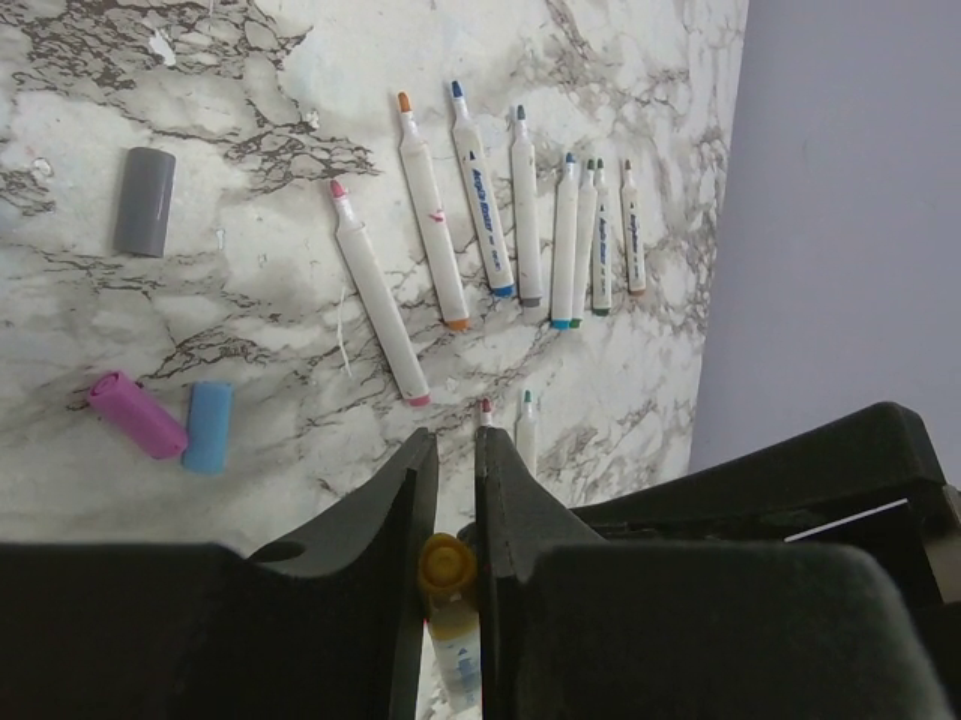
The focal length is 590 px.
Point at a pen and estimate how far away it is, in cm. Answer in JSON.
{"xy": [352, 231], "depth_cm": 23.3}
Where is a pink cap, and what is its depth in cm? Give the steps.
Pixel: (114, 396)
Edges: (98, 382), (181, 452)
Span in the image = √((181 − 98)² + (452 − 382)²) = 109 px
Physical span ≈ 3.2 cm
Distance = focal length × physical span ÷ span in the image = 590 × 3.2 ÷ 109 = 17.3 cm
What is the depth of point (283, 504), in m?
0.236
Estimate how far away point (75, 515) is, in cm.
17.4
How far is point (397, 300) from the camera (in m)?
0.271
